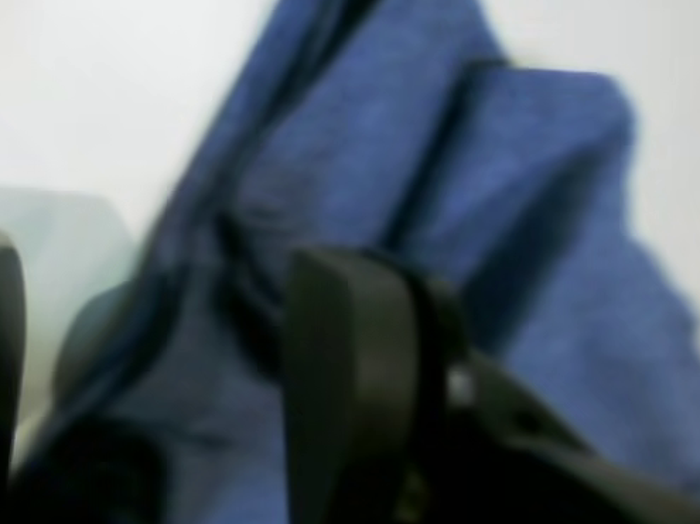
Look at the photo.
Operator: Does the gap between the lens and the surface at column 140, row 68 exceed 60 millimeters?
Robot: yes
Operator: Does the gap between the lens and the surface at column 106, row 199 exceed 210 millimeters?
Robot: no
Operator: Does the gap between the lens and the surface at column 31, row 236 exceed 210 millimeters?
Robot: no
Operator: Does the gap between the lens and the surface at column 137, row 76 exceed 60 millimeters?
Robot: yes
